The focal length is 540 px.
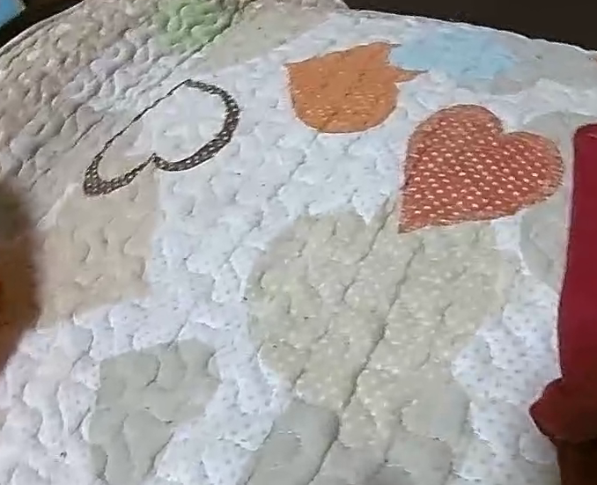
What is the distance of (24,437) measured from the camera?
22.5 cm

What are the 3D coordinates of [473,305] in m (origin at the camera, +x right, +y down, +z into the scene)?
(0.074, 0.026, 0.222)

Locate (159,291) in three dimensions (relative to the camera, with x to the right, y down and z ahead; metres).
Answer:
(-0.070, 0.022, 0.267)

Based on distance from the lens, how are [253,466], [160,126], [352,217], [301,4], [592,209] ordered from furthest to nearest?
[301,4] → [160,126] → [352,217] → [592,209] → [253,466]

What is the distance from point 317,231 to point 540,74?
0.639ft

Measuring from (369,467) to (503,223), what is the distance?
135mm

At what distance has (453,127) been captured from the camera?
30.2cm

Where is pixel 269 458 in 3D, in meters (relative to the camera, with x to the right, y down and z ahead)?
(-0.014, 0.081, 0.196)

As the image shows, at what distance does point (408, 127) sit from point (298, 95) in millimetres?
86

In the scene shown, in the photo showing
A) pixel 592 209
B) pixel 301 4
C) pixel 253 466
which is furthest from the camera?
pixel 301 4

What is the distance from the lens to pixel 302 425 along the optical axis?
202 mm

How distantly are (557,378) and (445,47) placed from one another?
27.1 centimetres

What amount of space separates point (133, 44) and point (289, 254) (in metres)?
0.302

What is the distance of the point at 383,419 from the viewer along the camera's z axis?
19.7 centimetres

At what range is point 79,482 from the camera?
0.673 ft

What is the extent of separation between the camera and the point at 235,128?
0.348m

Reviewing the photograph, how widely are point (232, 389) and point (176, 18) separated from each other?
15.02 inches

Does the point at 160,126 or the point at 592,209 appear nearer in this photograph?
the point at 592,209

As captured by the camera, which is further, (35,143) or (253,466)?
(35,143)

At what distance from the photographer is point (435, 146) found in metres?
0.294

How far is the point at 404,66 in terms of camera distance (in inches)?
14.11

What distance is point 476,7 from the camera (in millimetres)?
436
